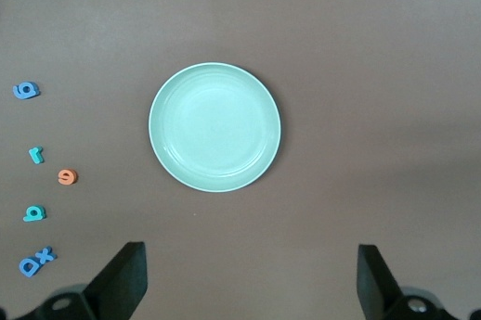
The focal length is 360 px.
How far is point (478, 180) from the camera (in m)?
0.577
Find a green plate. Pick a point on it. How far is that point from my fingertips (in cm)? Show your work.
Where the fingertips would meet: at (255, 252), depth ≈ 16.4 cm
Green plate: at (214, 118), depth ≈ 55.9 cm
Forward = object depth − fingertip depth = 55.9 − 16.4 = 39.5 cm
Right of the fingertips ≈ -9.0 cm
Down from the fingertips ≈ -6.6 cm
Straight-line distance = √(forward² + right² + down²) = √(39.5² + (-9.0)² + (-6.6)²) = 41.0 cm
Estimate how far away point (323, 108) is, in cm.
55.9
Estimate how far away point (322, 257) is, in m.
0.602
